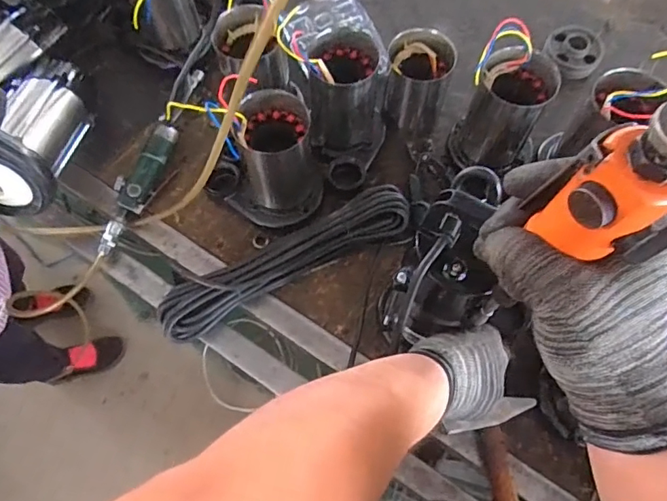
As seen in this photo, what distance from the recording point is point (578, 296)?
231 millimetres

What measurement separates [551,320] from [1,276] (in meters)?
1.016

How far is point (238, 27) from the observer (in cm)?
64.8

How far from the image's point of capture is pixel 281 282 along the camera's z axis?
656 millimetres

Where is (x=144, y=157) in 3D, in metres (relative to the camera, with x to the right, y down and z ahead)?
(-0.276, -0.136, 0.715)

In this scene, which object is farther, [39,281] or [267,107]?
[39,281]

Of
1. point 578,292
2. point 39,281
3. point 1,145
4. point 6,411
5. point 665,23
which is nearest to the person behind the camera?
point 578,292

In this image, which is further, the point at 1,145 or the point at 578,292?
the point at 1,145

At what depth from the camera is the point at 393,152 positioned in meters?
0.756

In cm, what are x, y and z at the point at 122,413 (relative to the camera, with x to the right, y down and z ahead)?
(-58.8, 45.3, 135.9)

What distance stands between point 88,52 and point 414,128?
0.562 metres

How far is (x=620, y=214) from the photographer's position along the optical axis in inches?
7.86

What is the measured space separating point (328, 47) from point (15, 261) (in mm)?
967

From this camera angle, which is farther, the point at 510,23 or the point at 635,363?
the point at 510,23

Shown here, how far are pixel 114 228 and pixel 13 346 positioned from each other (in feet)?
2.416

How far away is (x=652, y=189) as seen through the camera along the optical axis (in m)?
0.188

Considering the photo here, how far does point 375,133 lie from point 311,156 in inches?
4.17

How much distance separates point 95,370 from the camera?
1.375 meters

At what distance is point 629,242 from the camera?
0.213 m

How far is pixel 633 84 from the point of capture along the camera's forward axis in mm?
614

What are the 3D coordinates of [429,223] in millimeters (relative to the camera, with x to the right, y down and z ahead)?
(79, -22, 404)

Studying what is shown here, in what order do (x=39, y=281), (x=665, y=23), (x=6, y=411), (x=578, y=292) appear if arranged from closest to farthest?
(x=578, y=292) < (x=665, y=23) < (x=6, y=411) < (x=39, y=281)

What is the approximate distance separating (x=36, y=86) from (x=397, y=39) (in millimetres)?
505
